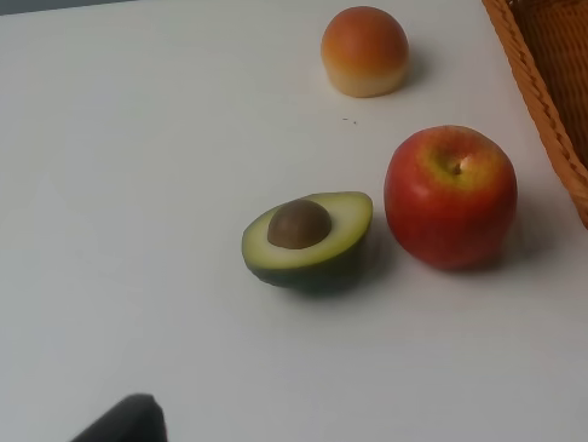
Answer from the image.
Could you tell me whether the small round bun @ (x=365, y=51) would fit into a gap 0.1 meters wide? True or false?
True.
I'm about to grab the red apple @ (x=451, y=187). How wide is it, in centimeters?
7.9 centimeters.
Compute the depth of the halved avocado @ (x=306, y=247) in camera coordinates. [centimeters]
43.4 centimeters.
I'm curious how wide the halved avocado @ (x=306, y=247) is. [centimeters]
7.3 centimeters.
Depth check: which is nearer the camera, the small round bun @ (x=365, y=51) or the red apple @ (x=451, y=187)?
The red apple.
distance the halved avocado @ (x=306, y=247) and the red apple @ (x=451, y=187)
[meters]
0.092 meters.
